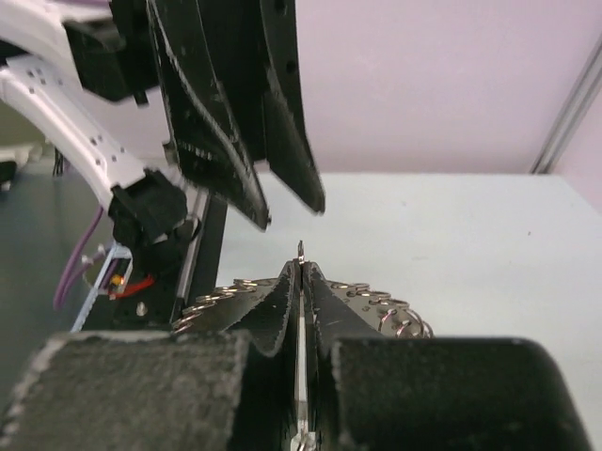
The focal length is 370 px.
> camera to point (537, 94) distance pls
[A] 41.0 centimetres
[B] 72.1 centimetres
B
> point (515, 148) vs point (356, 225), which is further away
[A] point (356, 225)
[B] point (515, 148)
B
> Need the closer of point (420, 93) and point (283, 114) to the camera.
[A] point (420, 93)
[B] point (283, 114)
B
> How far does the camera sit from point (323, 142)?
[A] 76.1 centimetres
[B] 51.3 centimetres
A
> Can you tell how far point (565, 123) is from the camera?
[A] 138.4 centimetres
[B] 257.1 centimetres
[C] 74.5 centimetres
[D] 40.1 centimetres
C
> Q: distance between point (537, 94) and point (283, 114)?
[A] 144.7 centimetres
[B] 286.8 centimetres
[C] 568.3 centimetres
[D] 73.0 centimetres
D
